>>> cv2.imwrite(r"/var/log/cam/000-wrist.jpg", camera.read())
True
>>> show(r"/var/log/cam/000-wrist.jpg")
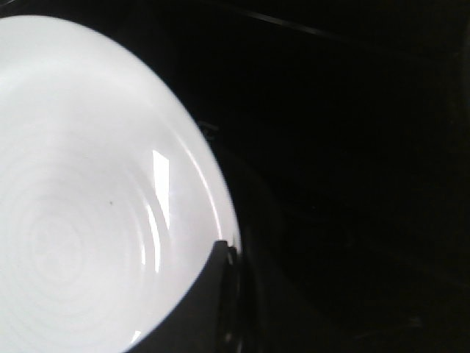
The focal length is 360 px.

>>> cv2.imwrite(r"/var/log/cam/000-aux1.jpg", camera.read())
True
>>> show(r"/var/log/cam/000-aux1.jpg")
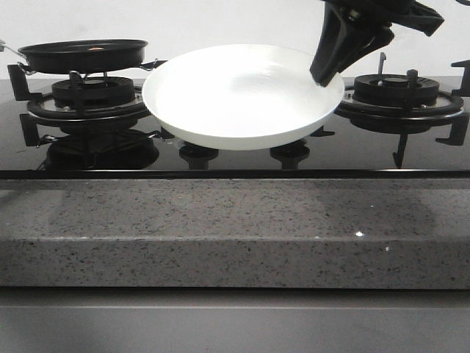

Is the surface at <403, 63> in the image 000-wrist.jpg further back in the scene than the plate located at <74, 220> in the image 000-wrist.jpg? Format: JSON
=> {"result": true}
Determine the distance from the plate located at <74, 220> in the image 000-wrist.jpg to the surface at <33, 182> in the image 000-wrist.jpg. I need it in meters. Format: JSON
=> {"result_m": 0.02}
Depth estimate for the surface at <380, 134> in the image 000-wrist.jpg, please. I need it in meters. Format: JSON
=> {"result_m": 0.18}
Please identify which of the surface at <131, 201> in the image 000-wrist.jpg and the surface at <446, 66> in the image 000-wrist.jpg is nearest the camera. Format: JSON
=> {"result": "surface at <131, 201> in the image 000-wrist.jpg"}
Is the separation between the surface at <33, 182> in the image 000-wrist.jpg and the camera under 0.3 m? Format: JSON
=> {"result": true}
